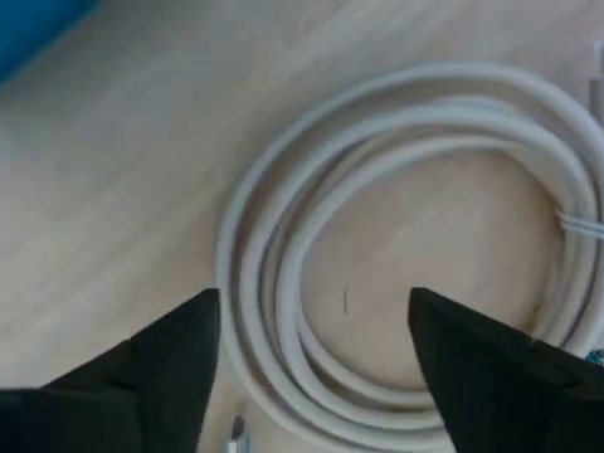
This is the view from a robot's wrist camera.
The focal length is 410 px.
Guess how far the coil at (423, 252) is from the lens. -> 15.4 centimetres
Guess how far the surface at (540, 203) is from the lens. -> 15.9 centimetres
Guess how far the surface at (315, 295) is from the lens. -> 15.1 centimetres
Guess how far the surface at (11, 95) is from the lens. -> 11.4 centimetres
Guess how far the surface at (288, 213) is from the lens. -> 13.9 centimetres
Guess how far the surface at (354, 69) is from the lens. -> 13.2 centimetres
